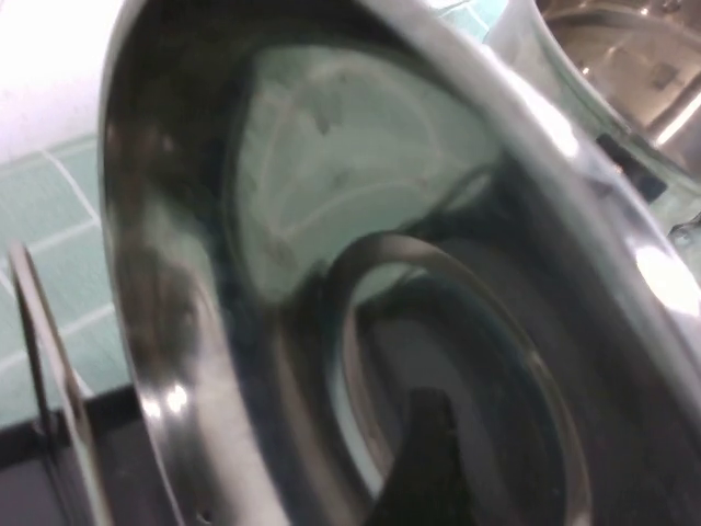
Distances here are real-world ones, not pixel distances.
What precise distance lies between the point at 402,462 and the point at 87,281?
0.900 ft

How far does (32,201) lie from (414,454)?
0.310m

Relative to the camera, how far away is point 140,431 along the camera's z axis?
29.5 centimetres

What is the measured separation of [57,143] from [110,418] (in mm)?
162

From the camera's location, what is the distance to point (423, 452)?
0.289 ft

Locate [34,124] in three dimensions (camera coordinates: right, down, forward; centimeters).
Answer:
(-17.0, -8.1, 36.4)

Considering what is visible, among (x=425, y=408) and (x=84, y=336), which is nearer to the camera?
(x=425, y=408)

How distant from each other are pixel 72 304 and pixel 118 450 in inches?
2.95

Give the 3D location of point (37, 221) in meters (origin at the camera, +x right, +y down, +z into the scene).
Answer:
(-0.155, -0.025, 0.334)

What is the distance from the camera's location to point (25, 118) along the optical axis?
363 millimetres

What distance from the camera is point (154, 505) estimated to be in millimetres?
279

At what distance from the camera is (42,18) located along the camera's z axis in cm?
38.2

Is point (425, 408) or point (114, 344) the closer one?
point (425, 408)

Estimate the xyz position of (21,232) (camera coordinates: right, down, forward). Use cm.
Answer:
(-16.0, -1.9, 32.8)

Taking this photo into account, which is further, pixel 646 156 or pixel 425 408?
pixel 646 156

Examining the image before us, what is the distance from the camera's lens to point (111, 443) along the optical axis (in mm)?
289

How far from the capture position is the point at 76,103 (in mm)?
379

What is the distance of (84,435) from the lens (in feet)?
0.941

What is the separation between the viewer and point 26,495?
267 millimetres

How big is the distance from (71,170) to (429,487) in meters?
0.330
